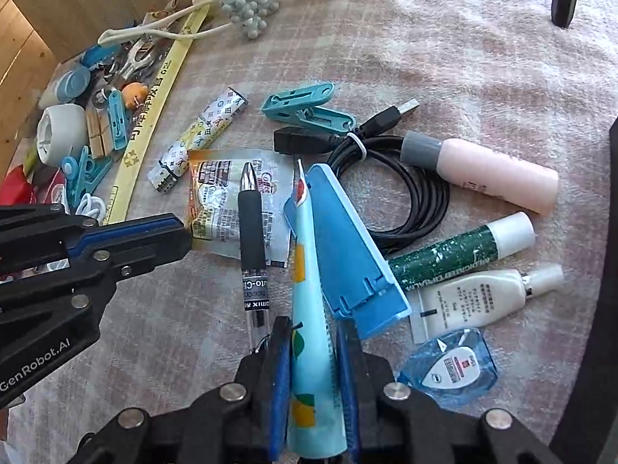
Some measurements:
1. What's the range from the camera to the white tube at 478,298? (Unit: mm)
approx. 124 millimetres
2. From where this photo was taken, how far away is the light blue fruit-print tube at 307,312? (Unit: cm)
approx. 11.4 centimetres
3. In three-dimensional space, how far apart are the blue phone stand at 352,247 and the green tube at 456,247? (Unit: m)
approx. 0.042 metres
